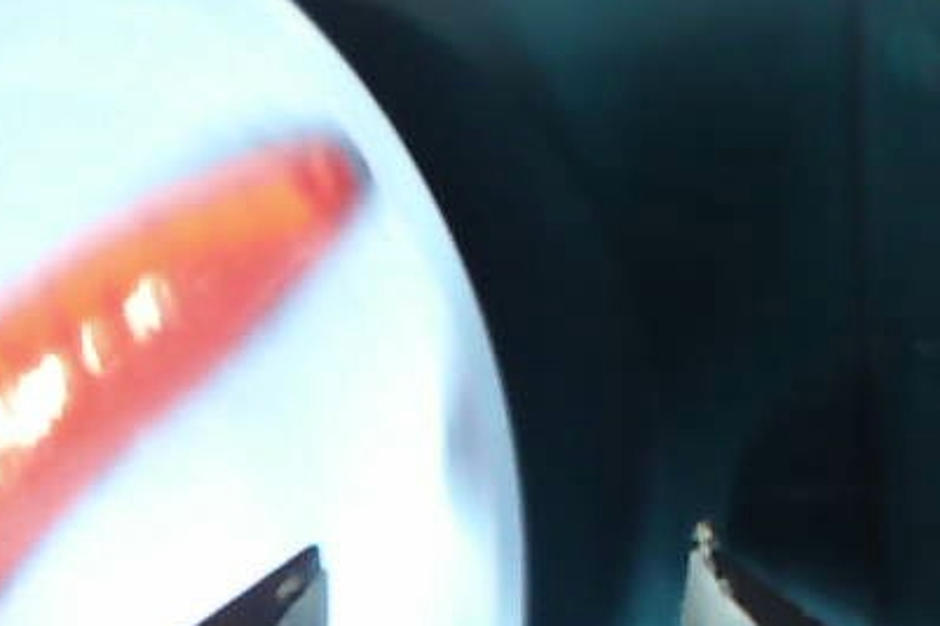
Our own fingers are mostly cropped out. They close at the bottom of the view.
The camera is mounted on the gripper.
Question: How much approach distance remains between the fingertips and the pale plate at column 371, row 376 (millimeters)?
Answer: 43 millimeters

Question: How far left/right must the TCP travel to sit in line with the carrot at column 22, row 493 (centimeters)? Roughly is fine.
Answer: left: 8 centimeters

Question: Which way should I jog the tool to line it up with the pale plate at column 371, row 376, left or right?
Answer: left

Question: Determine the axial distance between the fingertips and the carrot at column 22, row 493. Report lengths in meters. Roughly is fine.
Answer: 0.04 meters

